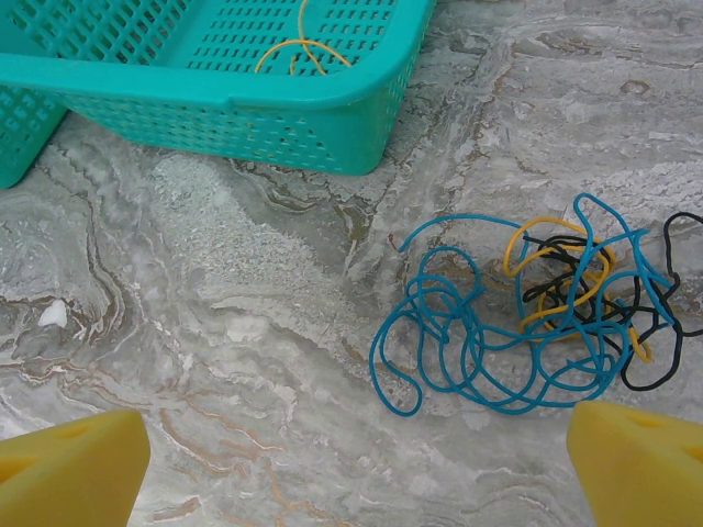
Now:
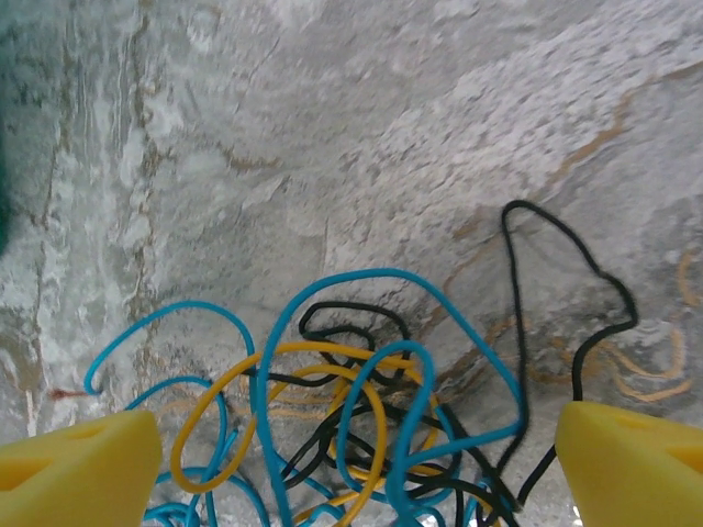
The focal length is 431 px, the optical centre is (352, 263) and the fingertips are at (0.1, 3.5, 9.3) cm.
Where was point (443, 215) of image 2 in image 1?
[633, 219]
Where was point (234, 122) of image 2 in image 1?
[528, 151]
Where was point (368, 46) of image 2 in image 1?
[610, 139]
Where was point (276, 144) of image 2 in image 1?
[548, 165]
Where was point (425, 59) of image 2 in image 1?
[639, 152]
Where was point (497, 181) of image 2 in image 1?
[667, 212]
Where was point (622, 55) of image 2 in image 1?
out of view
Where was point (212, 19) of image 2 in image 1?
[529, 107]
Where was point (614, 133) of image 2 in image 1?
out of view
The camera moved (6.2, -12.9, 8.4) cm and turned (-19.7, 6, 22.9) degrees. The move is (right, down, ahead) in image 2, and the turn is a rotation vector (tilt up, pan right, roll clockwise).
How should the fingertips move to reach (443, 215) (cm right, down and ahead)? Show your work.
Match in image 1: (633, 219)
Lens distortion: small
Corrected for the turn = (633, 219) rotated by (19.7, -6, -22.9) degrees = (536, -43)
Shift in y = -43 - 215 = -258 px
Pixels from centre = -43 - 263 = -306 px
Depth = (focal length × move down - pixels from centre × move ahead) / shift = (431 × (-12.9) - (-306) × 8.4) / (-258) = (-5559.9 - (-2570.4)) / (-258) = -2989.5 / (-258) = 11.6 cm
Right of the camera = (x - centre x) × depth / focal length = (443 - 352) × 11.6 / 431 = 2.4 cm
Down from the camera = (y - centre y) × depth / focal length = (215 - 263) × 11.6 / 431 = -1.3 cm
From the fingertips = (right, down, depth) - fingertips = (2.4, -1.3, 11.6) - (0.1, 3.5, 9.3) = (2.3, -4.8, 2.3) cm
Is that point where the fingertips would close? no
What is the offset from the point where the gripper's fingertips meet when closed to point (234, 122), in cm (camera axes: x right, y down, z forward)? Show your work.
Match in image 1: (528, 151)
Lens distortion: small
Corrected for the turn = (528, 151) rotated by (19.7, -6, -22.9) degrees = (409, -85)
Shift in y = -85 - 122 = -207 px
Pixels from centre = -85 - 263 = -348 px
Depth = (focal length × move down - pixels from centre × move ahead) / shift = (431 × (-12.9) - (-348) × 8.4) / (-207) = (-5559.9 - (-2923.2)) / (-207) = -2636.7 / (-207) = 12.7 cm
Right of the camera = (x - centre x) × depth / focal length = (234 - 352) × 12.7 / 431 = -3.5 cm
Down from the camera = (y - centre y) × depth / focal length = (122 - 263) × 12.7 / 431 = -4.2 cm
From the fingertips = (right, down, depth) - fingertips = (-3.5, -4.2, 12.7) - (0.1, 3.5, 9.3) = (-3.6, -7.7, 3.4) cm
Is that point where the fingertips would close? no
